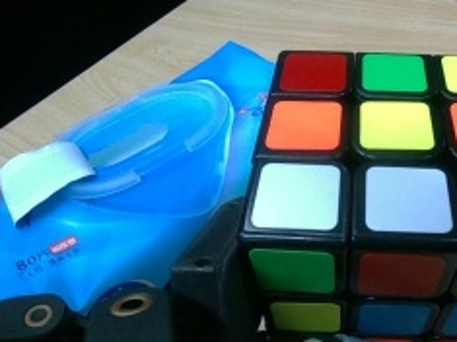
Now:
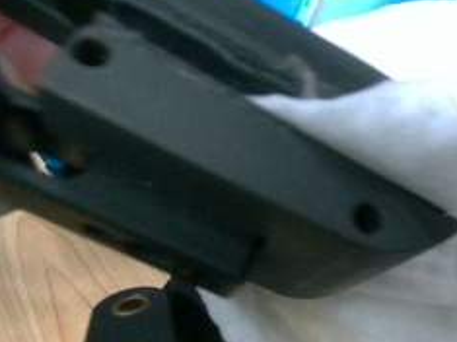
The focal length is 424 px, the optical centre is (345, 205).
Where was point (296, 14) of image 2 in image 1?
[213, 170]
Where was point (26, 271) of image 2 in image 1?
out of view
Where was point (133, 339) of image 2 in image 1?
on the gripper
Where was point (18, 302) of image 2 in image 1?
out of view
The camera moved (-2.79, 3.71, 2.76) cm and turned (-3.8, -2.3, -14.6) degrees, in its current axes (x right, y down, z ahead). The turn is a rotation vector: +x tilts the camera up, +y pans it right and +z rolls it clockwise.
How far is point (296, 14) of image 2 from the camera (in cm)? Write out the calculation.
Match in image 1: (213, 170)
Lens distortion: small
Corrected for the turn = (213, 170) rotated by (3.8, 2.3, 14.6) degrees = (247, 112)
Shift in y = 112 - 14 = 98 px
Pixels from centre = 112 - 205 = -93 px
Depth = (focal length × move down - pixels from centre × move ahead) / shift = (424 × 3.71 - (-93) × 2.76) / 98 = (1573.04 - (-256.68)) / 98 = 1829.72 / 98 = 18.7 cm
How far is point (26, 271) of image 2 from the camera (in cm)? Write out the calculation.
Match in image 1: out of view, so can't triangulate
Depth by eye ≈ 18.8 cm
